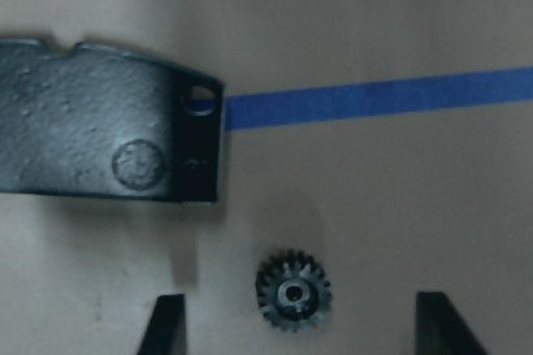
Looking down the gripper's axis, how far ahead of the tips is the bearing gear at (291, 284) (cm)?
1.8 centimeters
